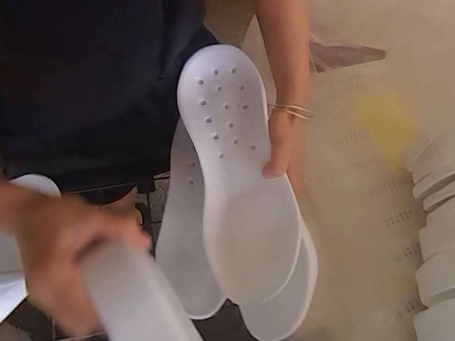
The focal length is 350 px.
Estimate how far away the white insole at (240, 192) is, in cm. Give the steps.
Edges: (216, 45), (263, 301)
Actual size ≈ 30.3 cm
Size in the image = √((263 − 216)² + (301 − 45)²) = 260 px
Depth = focal length × actual size / size in the image = 350 × 30.3 / 260 = 40.8 cm
